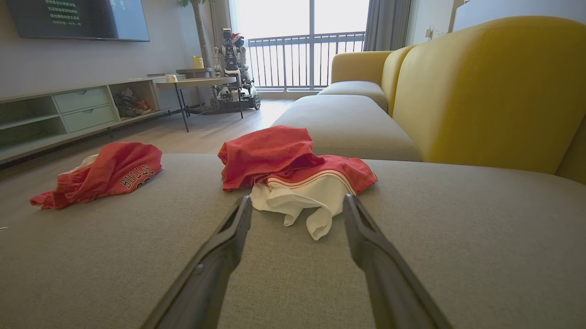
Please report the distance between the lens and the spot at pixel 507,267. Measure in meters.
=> Estimated at 0.234 m.
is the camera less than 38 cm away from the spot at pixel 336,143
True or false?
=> False
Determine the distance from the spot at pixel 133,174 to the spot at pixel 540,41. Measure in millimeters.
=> 910 mm or so.
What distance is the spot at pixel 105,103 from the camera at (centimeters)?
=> The camera is 196.2 cm from the spot at pixel 105,103.
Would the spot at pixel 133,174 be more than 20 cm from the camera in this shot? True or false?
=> True
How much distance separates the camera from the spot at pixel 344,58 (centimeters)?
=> Approximately 276.9 cm.
